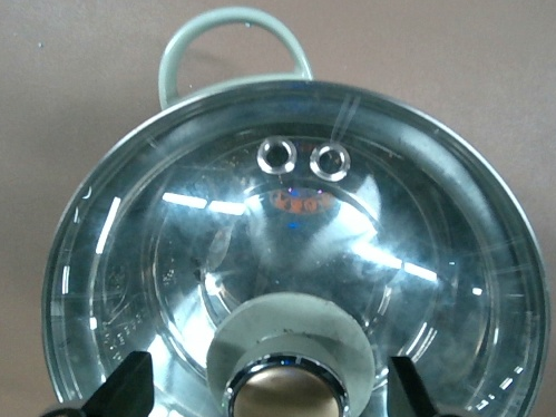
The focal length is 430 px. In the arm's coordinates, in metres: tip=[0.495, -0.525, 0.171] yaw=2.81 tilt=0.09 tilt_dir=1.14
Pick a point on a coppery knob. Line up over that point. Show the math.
Coppery knob: pixel (285, 414)
Where the gripper would land: (270, 381)
Offset right in the image ≈ 0.006 m
Offset up in the image ≈ -0.003 m
Image right, in the arm's axes = (cos(yaw), sin(yaw)) = (cos(2.81), sin(2.81)) = (-0.946, 0.326)
Image up, in the arm's axes = (-sin(yaw), cos(yaw)) = (-0.326, -0.946)
Move = offset right · image right + offset up · image up = 0.006 · (-0.946, 0.326) + (-0.003) · (-0.326, -0.946) = (-0.005, 0.005) m
Goal = tip + move = (0.495, -0.525) + (-0.005, 0.005) = (0.490, -0.520) m
Length of the move = √((-0.005)² + 0.005²) = 0.007 m
Lined up before the move (within 0.02 m)? 0.007 < 0.02, so yes
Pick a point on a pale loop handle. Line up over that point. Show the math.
Pale loop handle: pixel (233, 40)
Where the gripper would land: (270, 381)
Offset right in the image ≈ -0.034 m
Offset up in the image ≈ 0.160 m
Image right, in the arm's axes = (cos(yaw), sin(yaw)) = (cos(2.81), sin(2.81)) = (-0.946, 0.326)
Image up, in the arm's axes = (-sin(yaw), cos(yaw)) = (-0.326, -0.946)
Move = offset right · image right + offset up · image up = -0.034 · (-0.946, 0.326) + 0.160 · (-0.326, -0.946) = (-0.020, -0.162) m
Goal = tip + move = (0.495, -0.525) + (-0.020, -0.162) = (0.475, -0.687) m
Length of the move = √((-0.020)² + (-0.162)²) = 0.163 m
Lined up before the move (within 0.02 m)? 0.163 ≥ 0.02, so no
